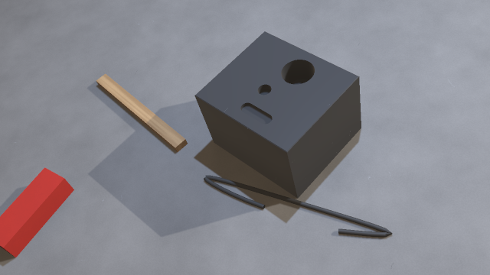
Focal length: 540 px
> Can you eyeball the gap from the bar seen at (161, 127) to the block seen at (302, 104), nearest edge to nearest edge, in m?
0.02
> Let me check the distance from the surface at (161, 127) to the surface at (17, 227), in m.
0.13
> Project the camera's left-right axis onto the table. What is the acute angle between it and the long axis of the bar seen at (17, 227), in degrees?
57
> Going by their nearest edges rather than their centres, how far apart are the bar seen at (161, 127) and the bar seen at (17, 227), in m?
0.08
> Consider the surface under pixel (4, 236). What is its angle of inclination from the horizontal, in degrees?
0
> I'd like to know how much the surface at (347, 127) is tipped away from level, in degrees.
90
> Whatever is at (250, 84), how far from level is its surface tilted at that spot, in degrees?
0
